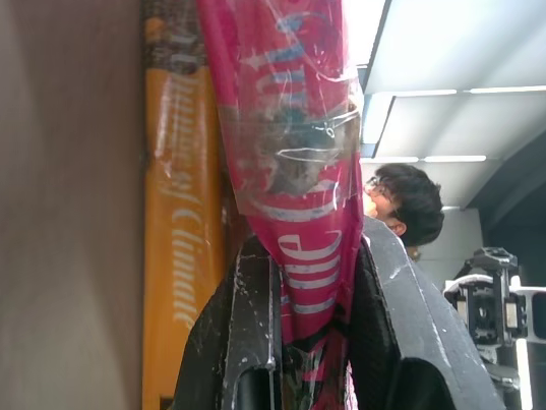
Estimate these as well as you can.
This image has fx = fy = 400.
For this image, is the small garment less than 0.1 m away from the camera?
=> Not found
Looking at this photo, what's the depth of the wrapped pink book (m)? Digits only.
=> 0.064
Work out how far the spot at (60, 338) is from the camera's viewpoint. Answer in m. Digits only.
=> 0.084
